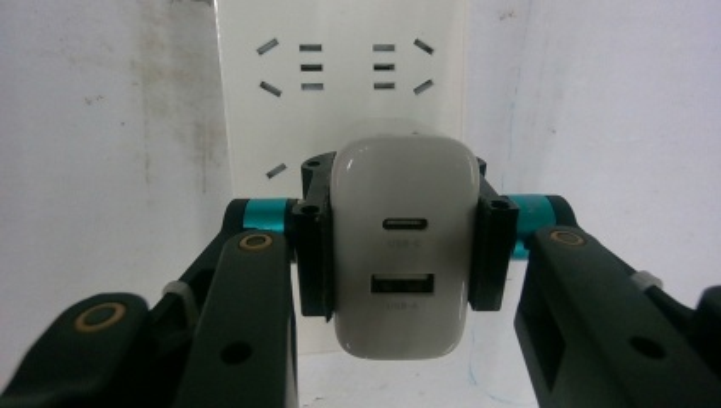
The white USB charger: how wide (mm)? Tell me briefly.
Looks like 34 millimetres.
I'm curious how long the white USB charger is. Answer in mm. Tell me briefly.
Probably 59 millimetres.
